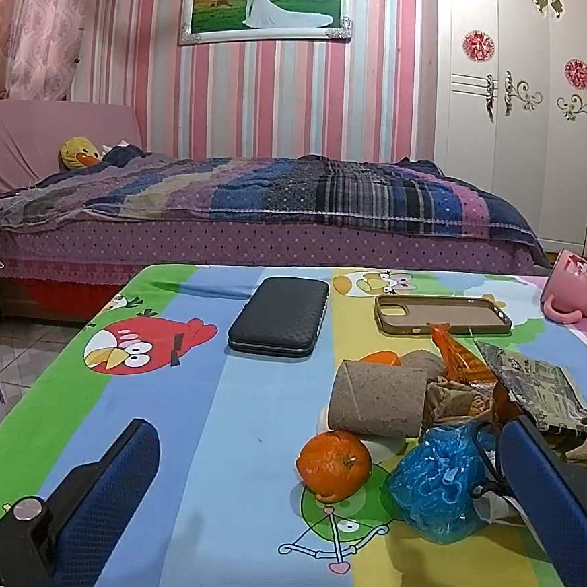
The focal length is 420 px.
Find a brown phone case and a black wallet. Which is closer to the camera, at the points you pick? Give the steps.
Brown phone case: pixel (467, 314), depth ≈ 46.2 cm
Black wallet: pixel (280, 320), depth ≈ 40.8 cm
Compare the depths: 40.8 < 46.2
Closer to the camera: black wallet
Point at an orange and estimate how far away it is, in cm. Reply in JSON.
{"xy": [332, 462], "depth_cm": 21.7}
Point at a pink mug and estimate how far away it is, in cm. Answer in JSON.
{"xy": [571, 289], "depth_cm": 45.5}
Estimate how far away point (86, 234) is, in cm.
121.5
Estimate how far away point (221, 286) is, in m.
0.508
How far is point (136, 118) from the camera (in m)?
2.901
